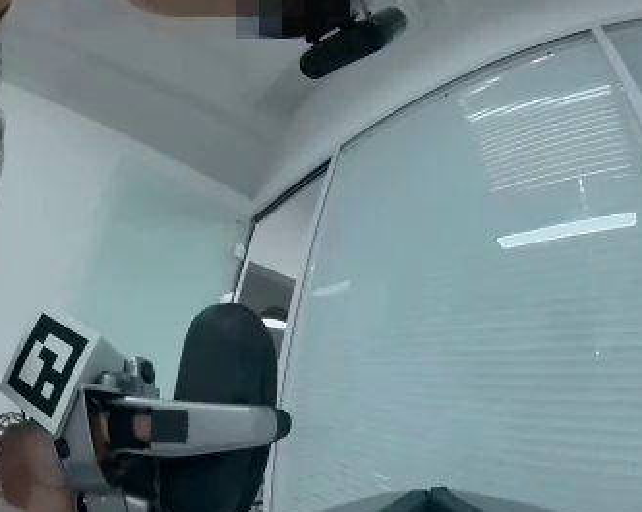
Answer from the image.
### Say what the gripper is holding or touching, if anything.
A dark, rounded, elongated object is right behind the gripper's grey finger, but it isn't clear whether the gripper is touching it.

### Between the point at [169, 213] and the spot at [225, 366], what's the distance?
around 1.93m

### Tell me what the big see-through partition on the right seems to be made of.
It seems to be made of glass.

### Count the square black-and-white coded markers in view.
There is one square black-and-white coded marker.

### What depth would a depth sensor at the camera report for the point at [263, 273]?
around 2.28m

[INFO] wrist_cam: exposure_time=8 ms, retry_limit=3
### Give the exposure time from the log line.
8 ms

